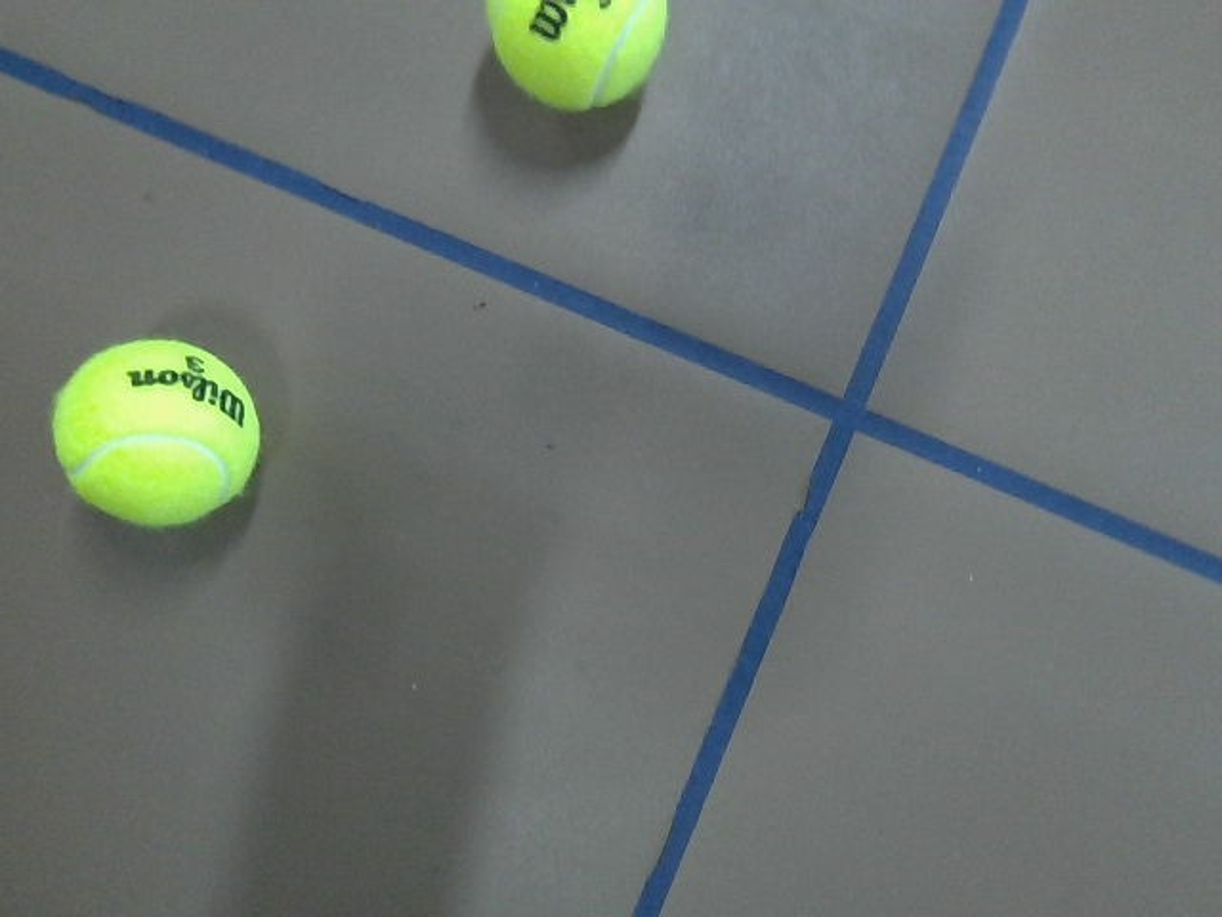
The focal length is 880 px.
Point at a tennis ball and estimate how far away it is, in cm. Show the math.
Location: (155, 421)
Edge pixels: (155, 341), (155, 526)
Apparent size = 526 - 341 = 185 px
Real size ~ 6.6 cm
Depth = focal length * real size / apparent size = 880 * 6.6 / 185 = 31.4 cm
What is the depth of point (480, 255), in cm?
36.8
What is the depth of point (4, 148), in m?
0.367
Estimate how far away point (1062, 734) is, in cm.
36.5
